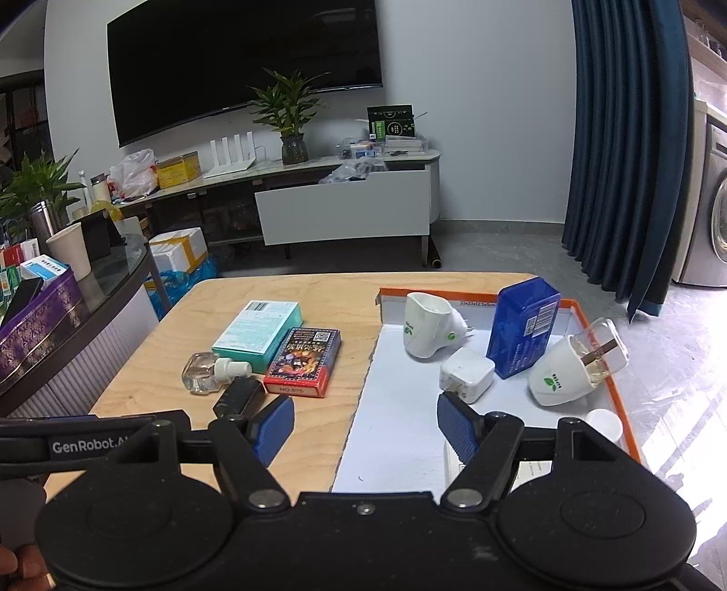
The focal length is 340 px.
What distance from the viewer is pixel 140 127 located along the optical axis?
1.260 m

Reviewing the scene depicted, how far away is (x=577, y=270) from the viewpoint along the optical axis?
50.35 inches

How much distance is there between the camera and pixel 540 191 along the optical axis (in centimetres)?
143.9

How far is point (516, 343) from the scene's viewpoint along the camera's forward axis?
0.286 m

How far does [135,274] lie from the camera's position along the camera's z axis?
1.642 feet

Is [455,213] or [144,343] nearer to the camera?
[144,343]

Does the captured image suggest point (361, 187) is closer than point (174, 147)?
Yes

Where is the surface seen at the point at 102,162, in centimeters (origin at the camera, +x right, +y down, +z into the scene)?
(-156.1, -92.9, 138.8)

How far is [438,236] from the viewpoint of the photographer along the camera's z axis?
1.612 meters

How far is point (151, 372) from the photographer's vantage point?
1.195 ft

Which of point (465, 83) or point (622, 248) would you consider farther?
point (465, 83)

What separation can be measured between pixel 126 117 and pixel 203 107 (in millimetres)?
514

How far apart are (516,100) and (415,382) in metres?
1.493

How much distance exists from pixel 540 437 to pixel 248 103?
1.593 meters

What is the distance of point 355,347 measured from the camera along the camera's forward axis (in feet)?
1.245

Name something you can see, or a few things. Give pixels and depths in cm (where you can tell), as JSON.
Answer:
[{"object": "blue box", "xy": [523, 328], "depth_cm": 27.5}, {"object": "orange-rimmed white tray", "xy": [400, 437], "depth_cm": 27.3}, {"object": "blue curtain", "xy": [636, 150]}, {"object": "washing machine", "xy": [714, 200]}, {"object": "white charger cube", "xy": [468, 375], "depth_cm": 28.5}, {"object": "white cap", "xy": [605, 423], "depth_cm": 18.7}]

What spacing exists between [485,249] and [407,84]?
2.740 feet

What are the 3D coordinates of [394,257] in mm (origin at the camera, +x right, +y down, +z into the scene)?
(126, -265, 1448)
